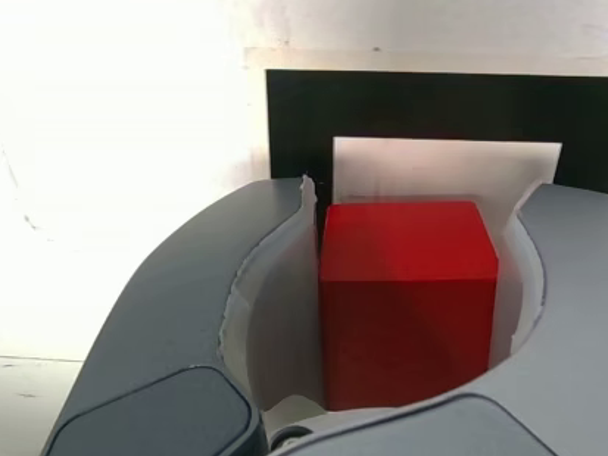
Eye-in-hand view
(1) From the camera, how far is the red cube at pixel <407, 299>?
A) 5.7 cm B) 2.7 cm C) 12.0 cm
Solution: C
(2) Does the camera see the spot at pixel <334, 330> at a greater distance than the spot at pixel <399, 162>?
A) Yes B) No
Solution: B
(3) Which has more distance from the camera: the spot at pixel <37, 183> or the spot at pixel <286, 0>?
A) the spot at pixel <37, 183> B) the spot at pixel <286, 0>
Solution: A
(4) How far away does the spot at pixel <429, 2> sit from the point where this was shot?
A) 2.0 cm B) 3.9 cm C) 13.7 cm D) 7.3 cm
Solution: C
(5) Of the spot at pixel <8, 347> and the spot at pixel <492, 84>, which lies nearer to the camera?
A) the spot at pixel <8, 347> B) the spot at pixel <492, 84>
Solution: B
